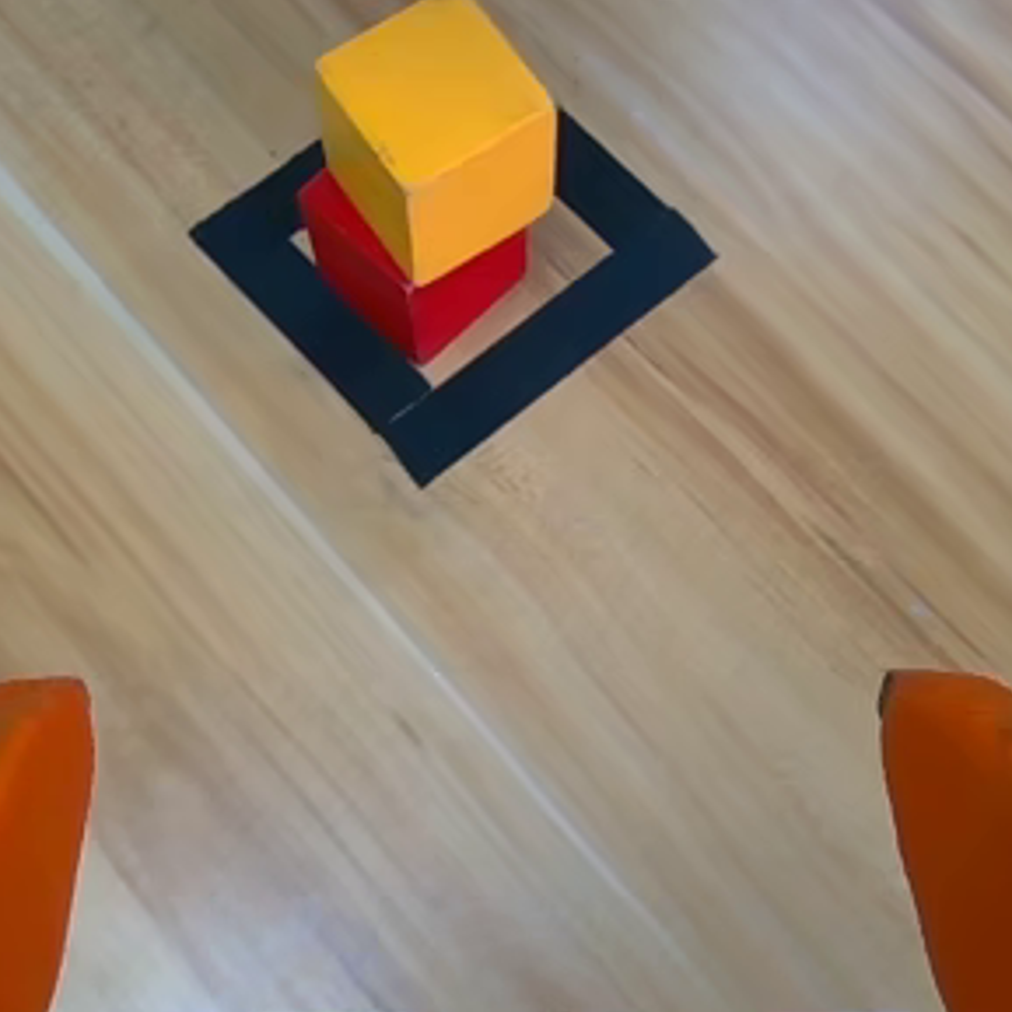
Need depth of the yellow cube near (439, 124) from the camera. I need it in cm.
29 cm
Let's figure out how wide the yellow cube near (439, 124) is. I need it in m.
0.05 m
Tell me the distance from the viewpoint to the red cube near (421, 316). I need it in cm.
34 cm
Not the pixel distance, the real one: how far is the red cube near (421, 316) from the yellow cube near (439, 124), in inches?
2 in
